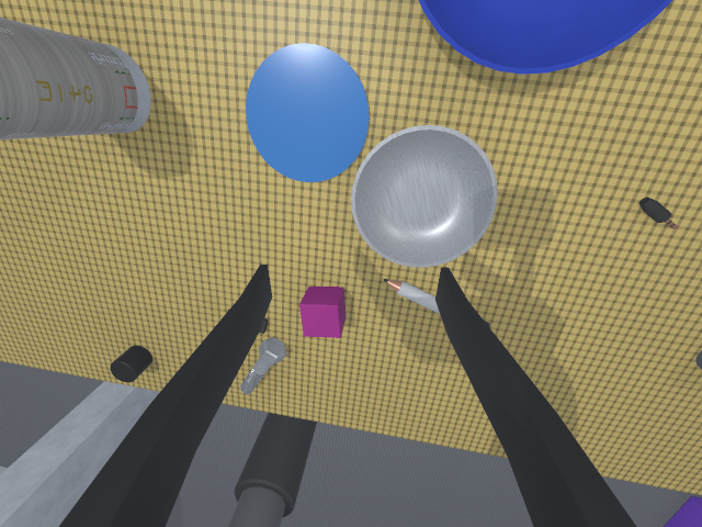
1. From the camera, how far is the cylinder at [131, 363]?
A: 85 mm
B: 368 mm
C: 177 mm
B
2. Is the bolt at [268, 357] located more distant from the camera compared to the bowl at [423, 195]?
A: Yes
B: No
A
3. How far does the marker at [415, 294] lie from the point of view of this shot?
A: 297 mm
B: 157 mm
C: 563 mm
A
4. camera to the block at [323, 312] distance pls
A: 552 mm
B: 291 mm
B
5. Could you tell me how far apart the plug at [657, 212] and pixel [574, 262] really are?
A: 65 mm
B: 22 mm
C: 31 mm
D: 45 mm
A
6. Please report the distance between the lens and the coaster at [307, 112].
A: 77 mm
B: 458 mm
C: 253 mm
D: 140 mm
C
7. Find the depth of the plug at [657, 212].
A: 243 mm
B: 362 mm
A
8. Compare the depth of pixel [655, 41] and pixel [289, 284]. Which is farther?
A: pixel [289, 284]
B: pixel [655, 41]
A
